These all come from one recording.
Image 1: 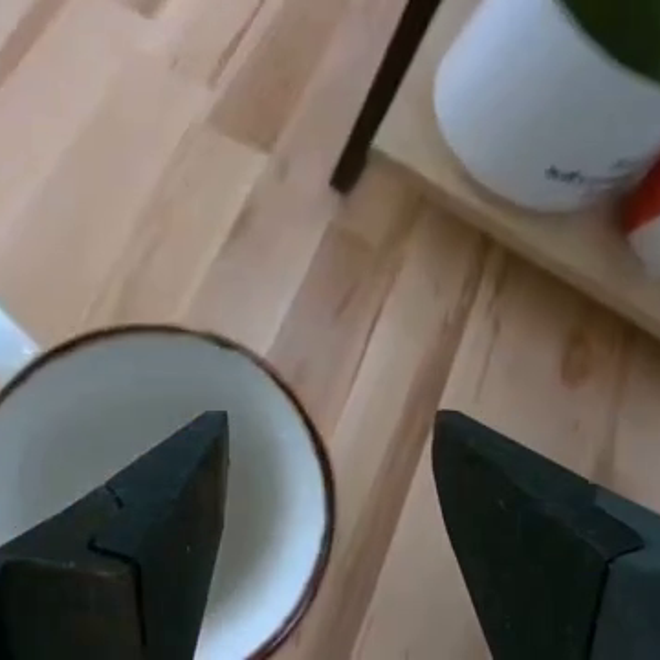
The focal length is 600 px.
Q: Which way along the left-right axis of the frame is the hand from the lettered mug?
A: left
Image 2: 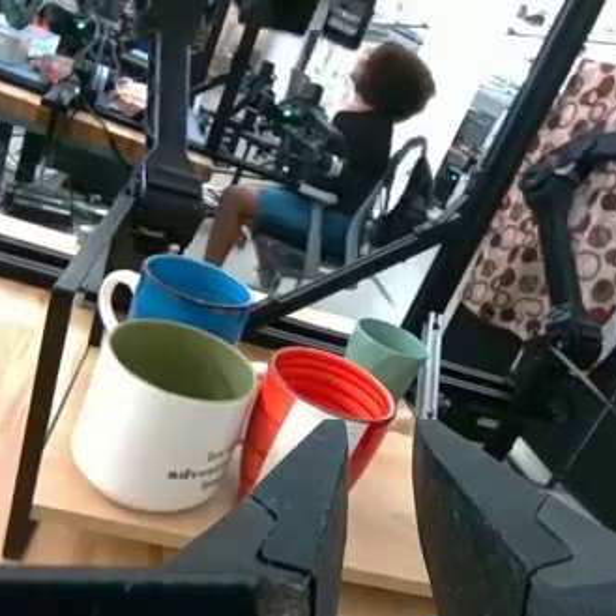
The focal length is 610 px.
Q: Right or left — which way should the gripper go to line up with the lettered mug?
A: left
